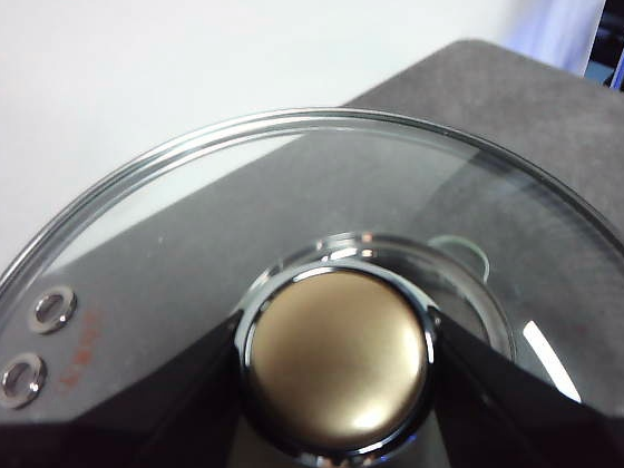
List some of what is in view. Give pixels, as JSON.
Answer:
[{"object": "glass lid", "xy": [306, 188]}]

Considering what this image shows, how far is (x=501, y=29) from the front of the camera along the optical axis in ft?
3.686

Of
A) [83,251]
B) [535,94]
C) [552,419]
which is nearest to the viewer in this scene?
[552,419]

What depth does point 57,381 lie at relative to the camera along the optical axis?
16.4 cm

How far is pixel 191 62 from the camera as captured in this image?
672 mm

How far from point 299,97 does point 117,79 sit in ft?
0.997

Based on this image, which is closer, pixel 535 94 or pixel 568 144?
pixel 568 144

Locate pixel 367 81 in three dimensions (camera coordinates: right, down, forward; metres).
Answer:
(0.101, -0.280, 0.920)

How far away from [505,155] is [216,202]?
11.7cm

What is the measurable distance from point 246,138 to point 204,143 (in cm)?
1.7

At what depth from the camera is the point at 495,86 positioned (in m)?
0.891

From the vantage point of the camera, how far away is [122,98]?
2.087ft

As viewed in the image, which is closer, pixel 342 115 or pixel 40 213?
pixel 342 115

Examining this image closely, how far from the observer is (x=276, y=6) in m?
0.710

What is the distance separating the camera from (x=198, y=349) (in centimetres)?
10.7

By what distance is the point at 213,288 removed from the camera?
0.184m

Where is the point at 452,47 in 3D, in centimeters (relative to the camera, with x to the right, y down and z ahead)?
(28.4, -37.7, 100.4)

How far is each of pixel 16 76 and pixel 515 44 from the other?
1.071 metres
